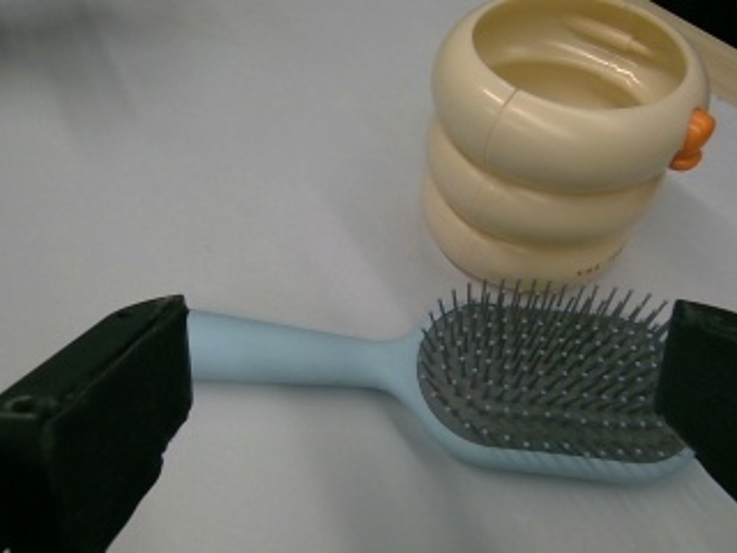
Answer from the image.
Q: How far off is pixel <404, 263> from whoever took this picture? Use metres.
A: 0.250 metres.
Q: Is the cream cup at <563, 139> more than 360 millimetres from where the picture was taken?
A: No.
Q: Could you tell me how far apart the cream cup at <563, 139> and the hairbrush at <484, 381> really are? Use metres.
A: 0.092 metres.
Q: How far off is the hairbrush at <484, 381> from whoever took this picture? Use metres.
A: 0.191 metres.
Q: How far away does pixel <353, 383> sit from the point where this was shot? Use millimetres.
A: 206 millimetres.
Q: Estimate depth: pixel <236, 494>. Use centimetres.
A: 19.2 centimetres.
